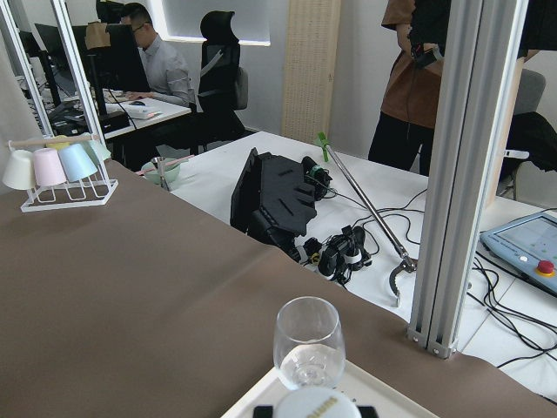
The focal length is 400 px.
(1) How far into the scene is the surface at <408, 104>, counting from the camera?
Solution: Around 57.6 inches.
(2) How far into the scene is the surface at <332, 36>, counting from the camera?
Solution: Around 100.5 inches.
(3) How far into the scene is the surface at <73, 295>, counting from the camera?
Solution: Around 30.3 inches.
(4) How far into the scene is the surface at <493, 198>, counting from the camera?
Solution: Around 45.8 inches.
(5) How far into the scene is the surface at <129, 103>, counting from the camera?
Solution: Around 90.6 inches.
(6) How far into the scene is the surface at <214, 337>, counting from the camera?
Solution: Around 25.7 inches.
